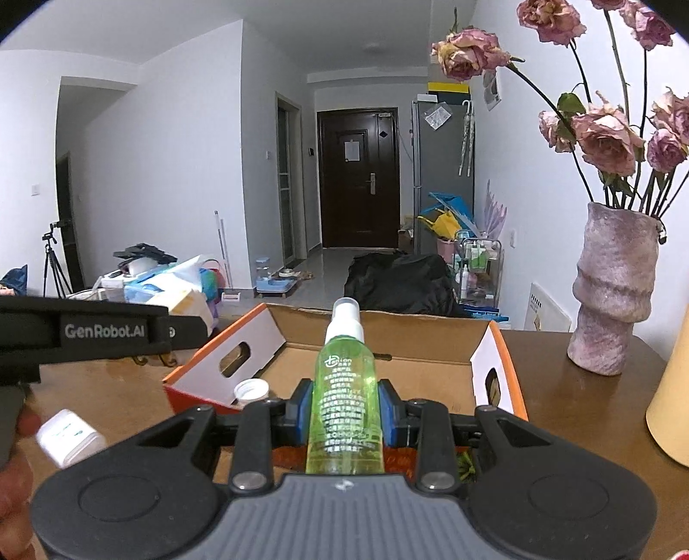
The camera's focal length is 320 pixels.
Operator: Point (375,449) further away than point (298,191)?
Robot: no
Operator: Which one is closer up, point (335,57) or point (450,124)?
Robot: point (450,124)
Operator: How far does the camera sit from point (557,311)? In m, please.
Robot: 0.99m
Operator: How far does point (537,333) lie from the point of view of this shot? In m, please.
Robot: 0.49m
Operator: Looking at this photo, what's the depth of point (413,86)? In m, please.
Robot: 3.61m
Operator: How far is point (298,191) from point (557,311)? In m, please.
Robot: 3.49m
